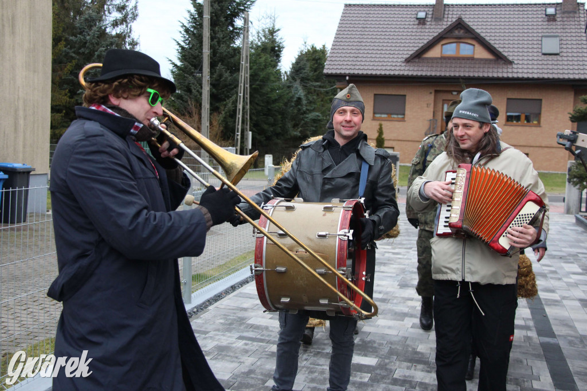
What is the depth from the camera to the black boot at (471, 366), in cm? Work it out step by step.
Opposite edges: (473, 354), (468, 380)
Real size across the view ≈ 20.5 cm
Apparent size = √((473 − 468)² + (380 − 354)²) = 26 px
Focal length ≈ 530 px
Distance = focal length × real size ÷ apparent size = 530 × 20.5 ÷ 26 = 417.9 cm
